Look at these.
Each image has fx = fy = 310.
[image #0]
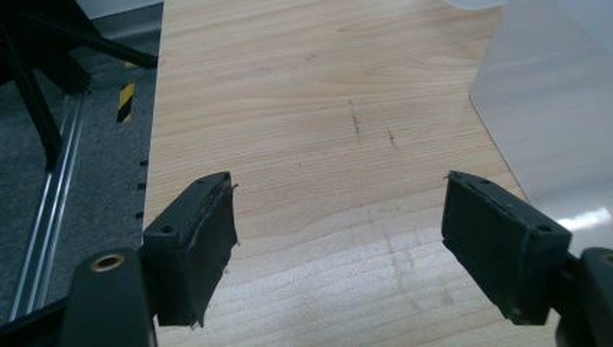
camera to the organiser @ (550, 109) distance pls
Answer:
about 148 mm
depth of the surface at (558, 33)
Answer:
about 133 mm
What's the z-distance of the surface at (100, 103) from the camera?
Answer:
about 1128 mm
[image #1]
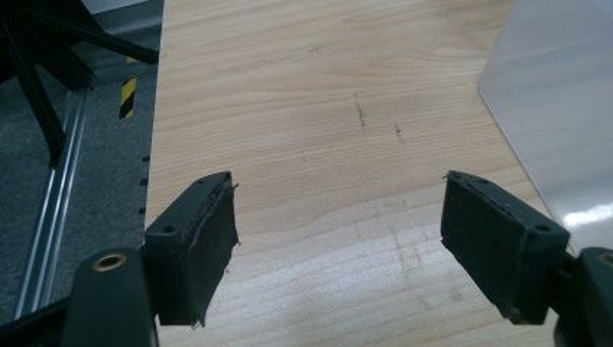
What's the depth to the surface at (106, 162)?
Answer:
about 993 mm
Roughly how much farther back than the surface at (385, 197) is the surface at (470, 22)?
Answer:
about 58 mm
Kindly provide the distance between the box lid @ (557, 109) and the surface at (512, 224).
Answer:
about 114 mm
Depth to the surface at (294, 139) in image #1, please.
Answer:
about 213 mm
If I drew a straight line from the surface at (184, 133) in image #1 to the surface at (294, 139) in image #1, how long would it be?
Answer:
about 82 mm
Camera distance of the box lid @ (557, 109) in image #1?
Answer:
about 148 mm
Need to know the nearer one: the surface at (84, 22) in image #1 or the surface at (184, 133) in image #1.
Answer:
the surface at (184, 133) in image #1
